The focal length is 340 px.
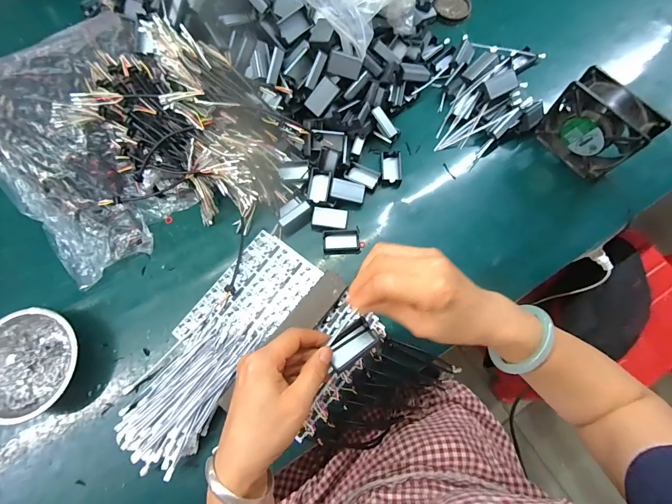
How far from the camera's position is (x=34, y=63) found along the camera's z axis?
1.577ft

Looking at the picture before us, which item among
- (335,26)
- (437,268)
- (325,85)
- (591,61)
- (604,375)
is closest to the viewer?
(437,268)

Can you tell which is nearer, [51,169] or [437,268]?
[437,268]

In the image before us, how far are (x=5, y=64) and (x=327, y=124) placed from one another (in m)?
0.462

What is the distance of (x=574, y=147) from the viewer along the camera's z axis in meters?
0.493

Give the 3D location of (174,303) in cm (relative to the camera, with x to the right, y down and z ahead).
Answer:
(-22.8, 7.3, 47.8)

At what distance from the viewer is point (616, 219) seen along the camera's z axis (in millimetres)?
495

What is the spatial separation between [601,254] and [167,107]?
26.83 inches

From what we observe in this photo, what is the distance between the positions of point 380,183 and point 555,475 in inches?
44.70

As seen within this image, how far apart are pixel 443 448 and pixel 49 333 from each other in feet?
1.782

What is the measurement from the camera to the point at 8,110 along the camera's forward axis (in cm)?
46.0

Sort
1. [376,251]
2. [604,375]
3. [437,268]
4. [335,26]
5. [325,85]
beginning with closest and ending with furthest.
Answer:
[437,268] → [376,251] → [604,375] → [335,26] → [325,85]

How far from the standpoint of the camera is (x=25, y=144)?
0.453 m

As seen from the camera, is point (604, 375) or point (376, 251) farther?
point (604, 375)

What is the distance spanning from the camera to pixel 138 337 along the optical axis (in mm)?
465

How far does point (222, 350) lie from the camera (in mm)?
409

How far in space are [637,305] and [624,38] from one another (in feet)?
1.626

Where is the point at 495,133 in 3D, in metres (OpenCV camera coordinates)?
(0.242, -0.180, 0.515)

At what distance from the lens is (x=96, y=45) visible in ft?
1.621

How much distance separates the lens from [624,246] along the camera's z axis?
66.6 cm

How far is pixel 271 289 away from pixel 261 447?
22.3 centimetres

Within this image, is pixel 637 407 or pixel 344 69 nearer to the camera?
pixel 637 407

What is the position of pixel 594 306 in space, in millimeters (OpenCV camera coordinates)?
(499, 106, 655)
